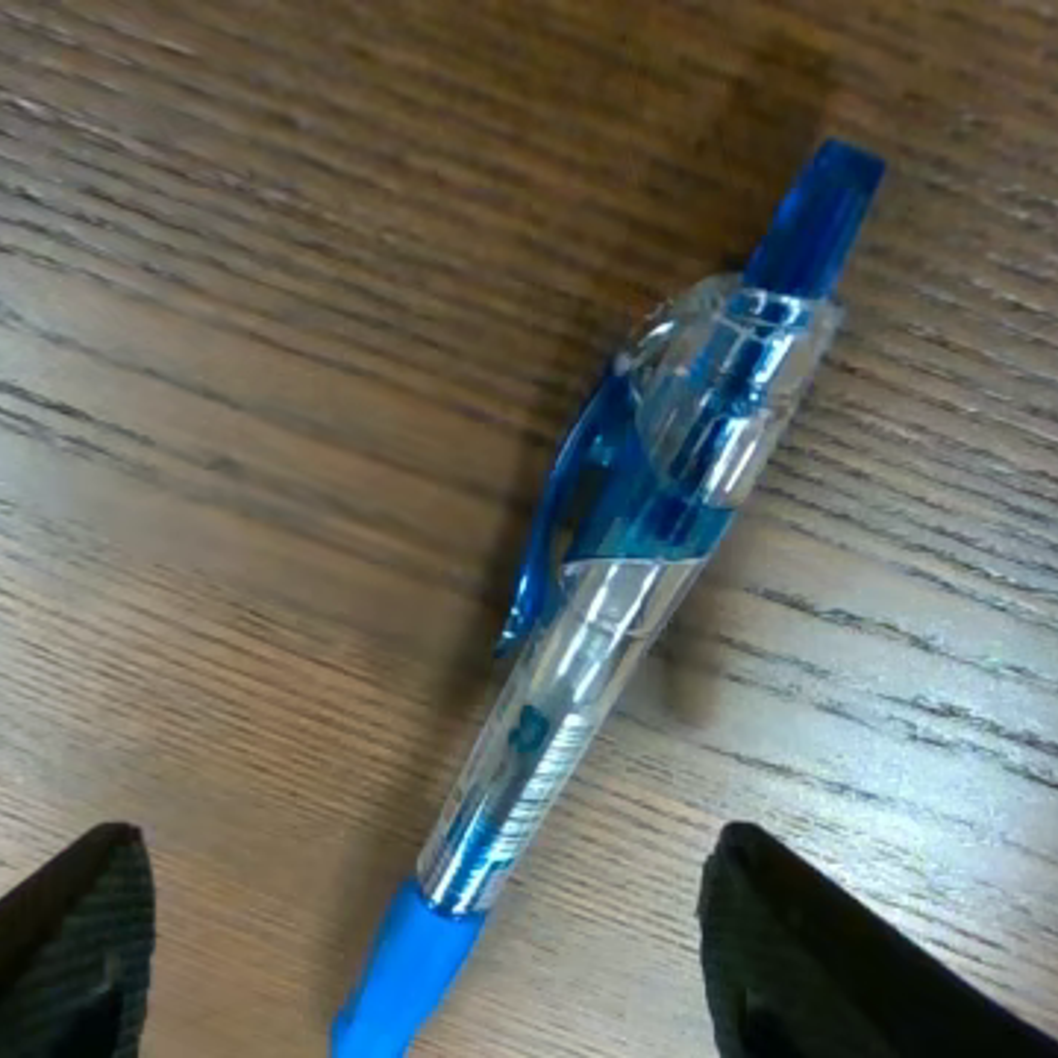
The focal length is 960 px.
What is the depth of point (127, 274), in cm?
9.1
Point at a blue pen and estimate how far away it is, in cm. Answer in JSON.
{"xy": [677, 430], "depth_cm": 7.8}
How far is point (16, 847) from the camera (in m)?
0.141
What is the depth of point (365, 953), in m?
0.138
